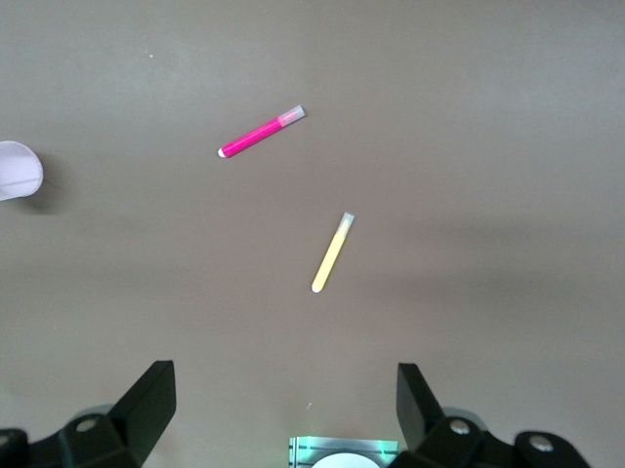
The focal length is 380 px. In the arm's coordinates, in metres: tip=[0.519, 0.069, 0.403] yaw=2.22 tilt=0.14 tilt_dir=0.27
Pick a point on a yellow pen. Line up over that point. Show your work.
Yellow pen: pixel (348, 218)
Where the gripper would land: (318, 209)
Error right in the picture ≈ 0.044 m
Error up in the picture ≈ -0.013 m
Picture right, in the arm's axes = (cos(yaw), sin(yaw)) = (cos(2.22), sin(2.22)) = (-0.605, 0.797)
Picture up, in the arm's axes = (-sin(yaw), cos(yaw)) = (-0.797, -0.605)
Move = error right × picture right + error up × picture up = 0.044 × (-0.605, 0.797) + (-0.013) × (-0.797, -0.605) = (-0.016, 0.043) m
Target = tip + move = (0.519, 0.069) + (-0.016, 0.043) = (0.503, 0.112) m
Length of the move = √((-0.016)² + 0.043²) = 0.046 m
Lined up before the move (within 0.02 m)? 0.046 ≥ 0.02, so no
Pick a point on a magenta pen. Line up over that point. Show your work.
Magenta pen: pixel (276, 124)
Where the gripper would land: (318, 209)
Error right in the picture ≈ -0.057 m
Error up in the picture ≈ 0.121 m
Picture right, in the arm's axes = (cos(yaw), sin(yaw)) = (cos(2.22), sin(2.22)) = (-0.605, 0.797)
Picture up, in the arm's axes = (-sin(yaw), cos(yaw)) = (-0.797, -0.605)
Move = error right × picture right + error up × picture up = -0.057 × (-0.605, 0.797) + 0.121 × (-0.797, -0.605) = (-0.062, -0.119) m
Target = tip + move = (0.519, 0.069) + (-0.062, -0.119) = (0.457, -0.050) m
Length of the move = √((-0.062)² + (-0.119)²) = 0.134 m
Lined up before the move (within 0.02 m)? 0.134 ≥ 0.02, so no
